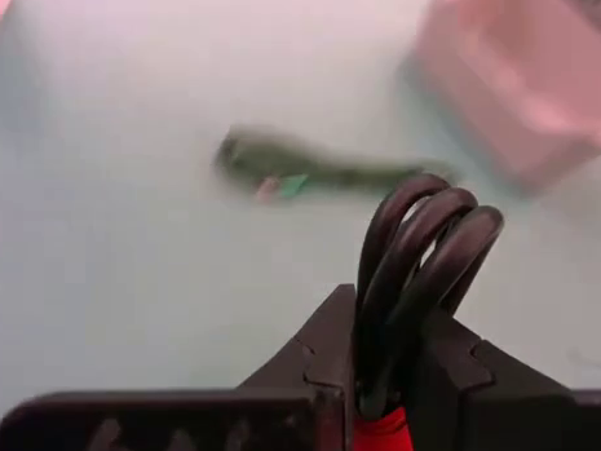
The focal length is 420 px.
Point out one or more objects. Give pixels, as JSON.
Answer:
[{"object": "black-and-red cable", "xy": [418, 273]}]

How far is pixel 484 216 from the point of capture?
0.082 meters

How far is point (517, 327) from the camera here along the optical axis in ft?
1.142

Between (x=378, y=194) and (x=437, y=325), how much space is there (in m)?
0.272

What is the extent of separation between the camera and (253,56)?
35.3 cm

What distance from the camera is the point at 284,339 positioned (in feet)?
0.906

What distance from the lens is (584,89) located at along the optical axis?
1.312ft

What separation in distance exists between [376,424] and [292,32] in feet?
1.161

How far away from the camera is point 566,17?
1.264 feet

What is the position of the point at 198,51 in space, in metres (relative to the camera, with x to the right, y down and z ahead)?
(-0.079, -0.137, 0.337)

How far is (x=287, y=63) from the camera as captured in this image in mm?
358

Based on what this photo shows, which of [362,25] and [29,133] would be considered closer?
[29,133]

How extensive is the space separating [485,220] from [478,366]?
31mm

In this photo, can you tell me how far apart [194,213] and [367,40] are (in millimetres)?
252

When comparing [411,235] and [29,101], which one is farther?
[29,101]

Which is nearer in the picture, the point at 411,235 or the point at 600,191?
the point at 411,235

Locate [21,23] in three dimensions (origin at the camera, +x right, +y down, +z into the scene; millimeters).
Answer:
(-183, -133, 292)

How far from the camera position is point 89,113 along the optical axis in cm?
28.5
